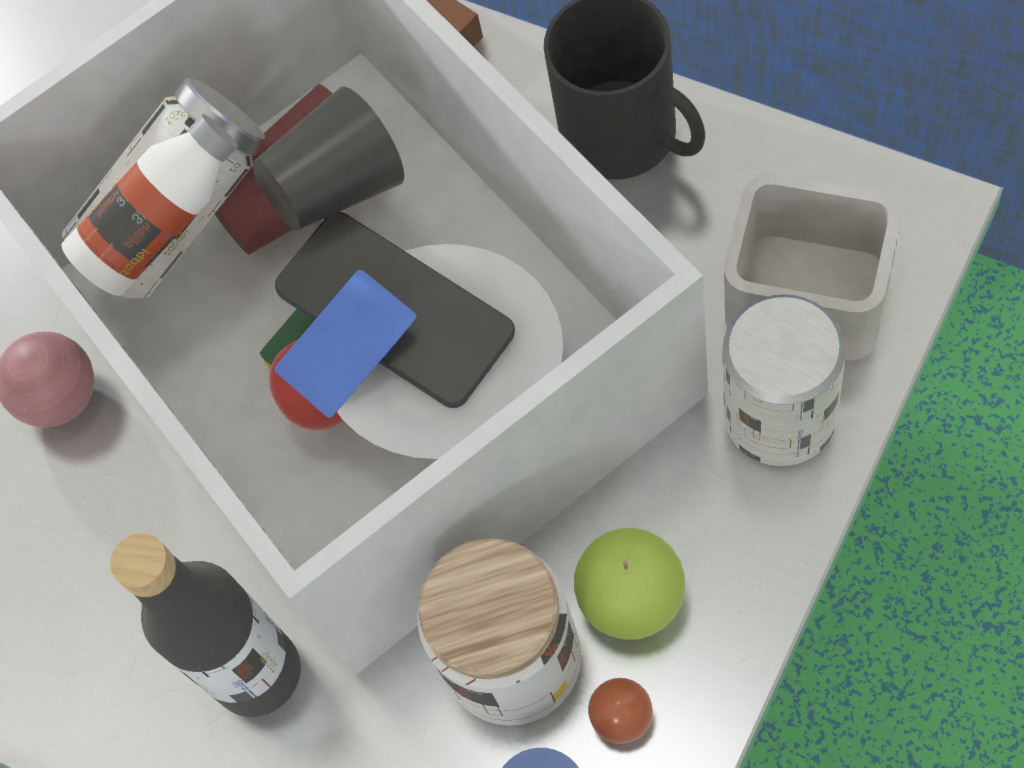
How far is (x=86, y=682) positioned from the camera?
1081 millimetres

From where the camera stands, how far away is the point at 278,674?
3.356ft

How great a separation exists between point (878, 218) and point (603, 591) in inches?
12.34

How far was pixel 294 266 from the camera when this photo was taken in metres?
1.07

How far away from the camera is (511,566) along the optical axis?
3.114 ft

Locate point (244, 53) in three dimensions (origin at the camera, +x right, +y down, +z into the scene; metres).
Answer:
(-0.191, -0.236, 1.172)

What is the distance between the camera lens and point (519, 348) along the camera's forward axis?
106.6 centimetres

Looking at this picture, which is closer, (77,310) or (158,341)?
(77,310)

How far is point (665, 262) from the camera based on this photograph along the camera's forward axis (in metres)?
0.96

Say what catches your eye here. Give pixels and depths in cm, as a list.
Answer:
- mug [612, 62]: 119.6 cm
- ball [620, 710]: 98.9 cm

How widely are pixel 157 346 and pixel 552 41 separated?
0.35m

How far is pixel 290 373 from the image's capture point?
41.49 inches

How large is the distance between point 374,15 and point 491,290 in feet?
0.73

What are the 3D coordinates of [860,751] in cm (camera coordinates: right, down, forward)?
(34.8, 36.7, 164.3)

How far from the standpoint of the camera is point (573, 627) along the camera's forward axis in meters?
1.00

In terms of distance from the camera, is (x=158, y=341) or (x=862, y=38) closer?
(x=158, y=341)

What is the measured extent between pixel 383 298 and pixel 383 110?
237mm

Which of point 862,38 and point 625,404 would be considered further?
point 862,38
